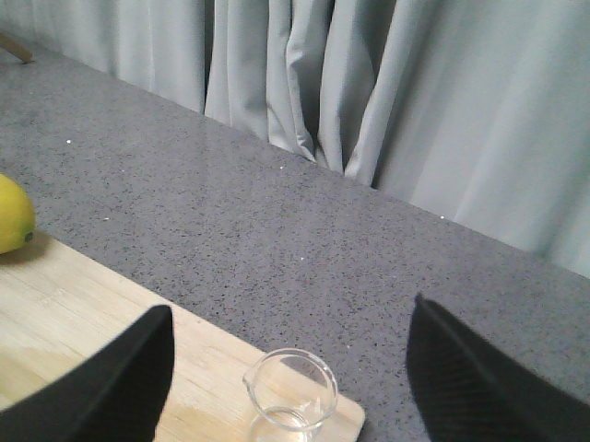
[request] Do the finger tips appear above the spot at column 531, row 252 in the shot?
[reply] No
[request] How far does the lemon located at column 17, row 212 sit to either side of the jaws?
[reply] 21 centimetres left
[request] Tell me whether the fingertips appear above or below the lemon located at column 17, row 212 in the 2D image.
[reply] Below
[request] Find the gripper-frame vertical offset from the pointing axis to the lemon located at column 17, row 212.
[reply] 5 centimetres down
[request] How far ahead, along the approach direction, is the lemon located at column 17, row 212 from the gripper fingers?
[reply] Around 23 centimetres
